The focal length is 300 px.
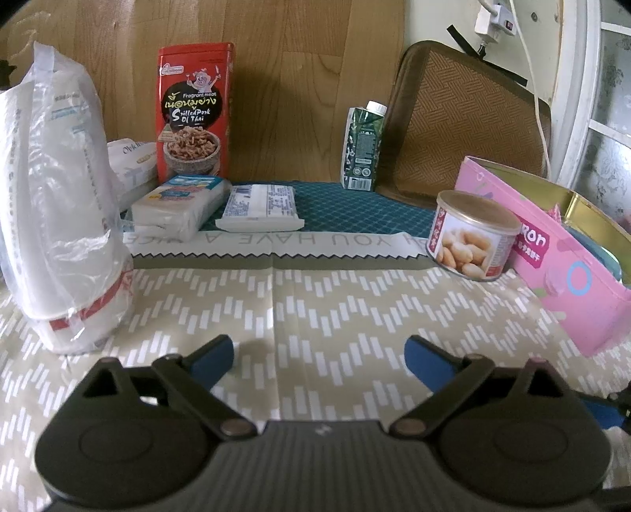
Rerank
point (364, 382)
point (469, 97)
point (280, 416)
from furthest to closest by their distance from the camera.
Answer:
1. point (469, 97)
2. point (364, 382)
3. point (280, 416)

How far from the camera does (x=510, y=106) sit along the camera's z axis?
1.252 feet

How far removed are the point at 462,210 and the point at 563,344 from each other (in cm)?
13.8

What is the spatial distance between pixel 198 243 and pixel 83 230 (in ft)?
0.386

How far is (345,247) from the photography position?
244mm

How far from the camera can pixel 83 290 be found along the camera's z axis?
4.49 inches

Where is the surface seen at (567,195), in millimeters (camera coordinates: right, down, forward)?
(457, -138, 389)

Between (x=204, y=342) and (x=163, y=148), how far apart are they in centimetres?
24.7

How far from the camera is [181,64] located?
22.8 cm

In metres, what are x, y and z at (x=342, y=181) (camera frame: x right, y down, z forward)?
(0.029, -0.124, 0.404)

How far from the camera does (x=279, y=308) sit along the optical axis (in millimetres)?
178

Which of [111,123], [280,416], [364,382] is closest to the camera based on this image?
[280,416]

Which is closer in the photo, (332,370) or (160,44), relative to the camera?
(332,370)

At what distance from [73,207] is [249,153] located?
33.9 centimetres

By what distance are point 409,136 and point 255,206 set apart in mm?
298

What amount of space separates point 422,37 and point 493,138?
0.213 meters

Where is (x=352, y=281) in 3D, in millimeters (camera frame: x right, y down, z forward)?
(22, 9, 208)

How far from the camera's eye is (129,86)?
0.983 ft

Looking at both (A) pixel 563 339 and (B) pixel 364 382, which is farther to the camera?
(A) pixel 563 339

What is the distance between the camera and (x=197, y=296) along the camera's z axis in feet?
0.579

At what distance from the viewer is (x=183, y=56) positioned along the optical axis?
8.80 inches

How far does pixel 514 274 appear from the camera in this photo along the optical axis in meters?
0.233
